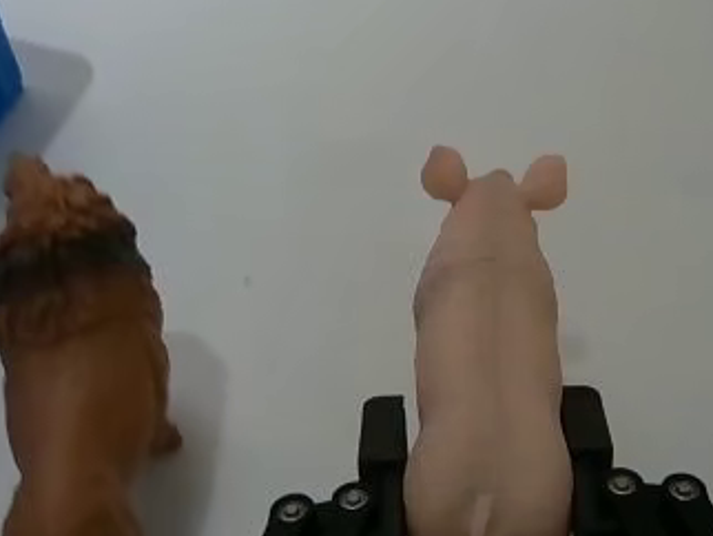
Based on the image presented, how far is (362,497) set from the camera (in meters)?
0.151

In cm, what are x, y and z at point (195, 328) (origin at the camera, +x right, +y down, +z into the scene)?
(-4.1, 1.6, 23.8)

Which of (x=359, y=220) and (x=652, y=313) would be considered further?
(x=359, y=220)

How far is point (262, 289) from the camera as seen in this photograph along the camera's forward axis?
9.66 inches

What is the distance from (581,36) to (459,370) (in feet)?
0.632

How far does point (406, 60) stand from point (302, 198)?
0.073 meters

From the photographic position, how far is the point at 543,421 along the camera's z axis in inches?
6.08

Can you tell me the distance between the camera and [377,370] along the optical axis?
0.227 metres

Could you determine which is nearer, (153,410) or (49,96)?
(153,410)

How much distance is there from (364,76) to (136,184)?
8.5 cm

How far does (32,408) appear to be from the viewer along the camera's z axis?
16.7 cm

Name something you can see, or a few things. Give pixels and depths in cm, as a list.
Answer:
- pale pink pig doll (483, 315): 16.3 cm

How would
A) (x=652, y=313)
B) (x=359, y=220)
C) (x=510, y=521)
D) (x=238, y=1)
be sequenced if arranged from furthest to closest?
1. (x=238, y=1)
2. (x=359, y=220)
3. (x=652, y=313)
4. (x=510, y=521)

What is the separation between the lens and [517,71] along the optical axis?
0.977 ft

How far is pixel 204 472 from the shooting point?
213 mm

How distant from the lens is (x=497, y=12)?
0.319 metres

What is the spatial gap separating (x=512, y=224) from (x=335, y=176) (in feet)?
0.348

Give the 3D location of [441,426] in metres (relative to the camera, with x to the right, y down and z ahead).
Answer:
(0.015, 0.028, 0.155)
